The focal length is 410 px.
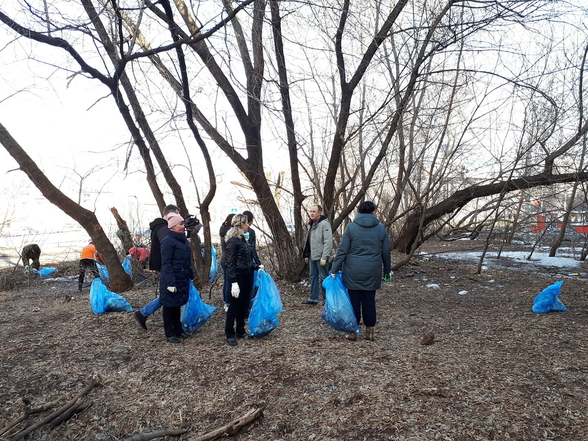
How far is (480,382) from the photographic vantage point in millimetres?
3211

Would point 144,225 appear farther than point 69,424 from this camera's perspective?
Yes

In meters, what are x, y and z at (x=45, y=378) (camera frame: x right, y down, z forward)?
(-2.13, 1.36, 3.52)

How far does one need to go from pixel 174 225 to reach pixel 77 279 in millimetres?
6837

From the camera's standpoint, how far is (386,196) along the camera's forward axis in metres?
10.4

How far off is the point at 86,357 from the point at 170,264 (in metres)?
1.21

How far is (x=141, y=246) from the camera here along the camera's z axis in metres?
8.95

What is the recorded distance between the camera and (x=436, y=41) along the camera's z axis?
6176 mm

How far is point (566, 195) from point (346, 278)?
346 inches

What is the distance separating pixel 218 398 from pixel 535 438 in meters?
2.13

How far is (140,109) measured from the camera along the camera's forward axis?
7641mm

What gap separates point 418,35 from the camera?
644 cm

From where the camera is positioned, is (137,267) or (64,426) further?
(137,267)

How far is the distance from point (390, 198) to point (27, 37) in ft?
26.0

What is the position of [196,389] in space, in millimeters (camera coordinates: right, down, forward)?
(-775, 1352, 3271)

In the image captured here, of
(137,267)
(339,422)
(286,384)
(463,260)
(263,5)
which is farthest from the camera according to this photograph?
(463,260)

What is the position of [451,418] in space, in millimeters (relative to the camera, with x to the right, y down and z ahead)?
(1040, 1306, 2701)

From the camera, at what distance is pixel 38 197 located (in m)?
28.2

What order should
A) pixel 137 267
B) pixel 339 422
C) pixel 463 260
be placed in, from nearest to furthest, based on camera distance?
pixel 339 422
pixel 137 267
pixel 463 260

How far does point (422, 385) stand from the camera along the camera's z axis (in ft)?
10.5

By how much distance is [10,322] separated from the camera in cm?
548

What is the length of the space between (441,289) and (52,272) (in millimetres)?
9177

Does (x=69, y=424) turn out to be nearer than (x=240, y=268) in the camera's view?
Yes
